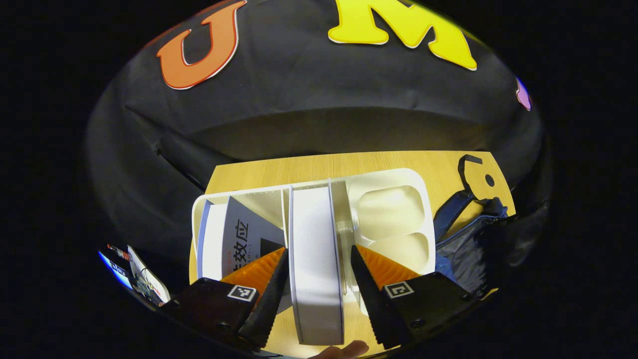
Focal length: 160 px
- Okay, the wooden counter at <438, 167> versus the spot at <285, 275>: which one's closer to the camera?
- The nearer to the camera, of the wooden counter at <438, 167> and the spot at <285, 275>, is the spot at <285, 275>.
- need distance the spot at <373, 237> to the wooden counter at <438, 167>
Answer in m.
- In the real scene, the spot at <373, 237> and the wooden counter at <438, 167> are separated by 0.39 meters, point to point.
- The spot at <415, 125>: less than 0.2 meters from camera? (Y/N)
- N.
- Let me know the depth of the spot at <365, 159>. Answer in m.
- From the viewpoint of this photo, the spot at <365, 159> is 0.42 meters away.
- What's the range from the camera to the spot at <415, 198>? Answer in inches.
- The spot at <415, 198> has a depth from the camera of 7 inches.
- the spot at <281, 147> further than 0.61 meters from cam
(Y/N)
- N.
